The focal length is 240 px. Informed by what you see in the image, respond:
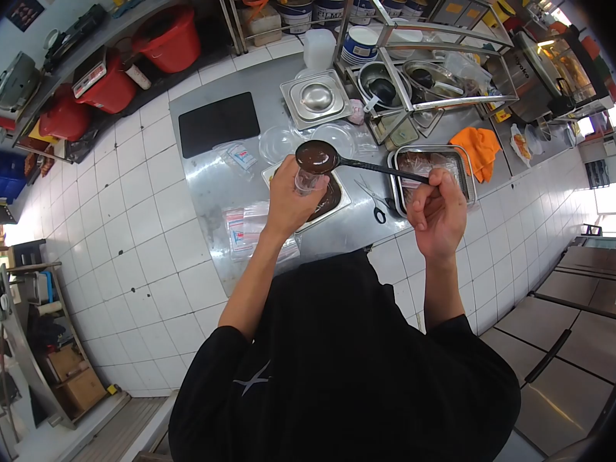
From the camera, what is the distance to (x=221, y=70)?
4.990 feet

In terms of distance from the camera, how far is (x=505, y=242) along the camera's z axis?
1651 mm

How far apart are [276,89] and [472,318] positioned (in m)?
2.188

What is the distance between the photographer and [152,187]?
58.34 inches

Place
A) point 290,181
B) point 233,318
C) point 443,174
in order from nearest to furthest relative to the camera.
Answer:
point 443,174 → point 290,181 → point 233,318

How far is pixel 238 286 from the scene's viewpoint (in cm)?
40.4

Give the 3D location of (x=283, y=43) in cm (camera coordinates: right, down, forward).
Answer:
(-17.0, -160.4, 153.3)

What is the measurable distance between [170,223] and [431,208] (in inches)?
65.13

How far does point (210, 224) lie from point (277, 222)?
0.367m

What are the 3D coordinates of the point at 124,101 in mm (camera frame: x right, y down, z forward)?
(-1462, -1082, 1256)

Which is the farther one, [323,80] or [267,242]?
[323,80]

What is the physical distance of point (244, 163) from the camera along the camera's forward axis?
1.967ft

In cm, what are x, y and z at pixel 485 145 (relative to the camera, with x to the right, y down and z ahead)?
(67.6, -32.3, 66.0)

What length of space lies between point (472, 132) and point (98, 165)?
8.655 ft

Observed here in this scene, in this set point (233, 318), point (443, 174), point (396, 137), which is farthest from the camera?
point (396, 137)

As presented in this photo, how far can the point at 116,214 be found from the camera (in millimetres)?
1435

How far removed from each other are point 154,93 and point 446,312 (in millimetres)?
2305

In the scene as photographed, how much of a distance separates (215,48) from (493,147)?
1.937m

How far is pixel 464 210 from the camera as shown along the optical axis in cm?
26.1

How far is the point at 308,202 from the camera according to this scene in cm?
37.0

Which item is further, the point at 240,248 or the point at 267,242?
the point at 240,248

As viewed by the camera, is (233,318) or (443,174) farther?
(233,318)

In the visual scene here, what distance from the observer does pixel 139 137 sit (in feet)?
4.811
